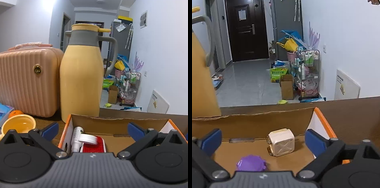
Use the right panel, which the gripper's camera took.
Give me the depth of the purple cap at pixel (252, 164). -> 0.232 m.
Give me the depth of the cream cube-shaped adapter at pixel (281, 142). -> 0.260 m.
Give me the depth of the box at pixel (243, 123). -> 0.295 m.
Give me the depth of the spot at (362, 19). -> 0.809 m.
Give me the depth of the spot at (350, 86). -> 1.110 m.
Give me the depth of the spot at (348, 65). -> 1.145 m.
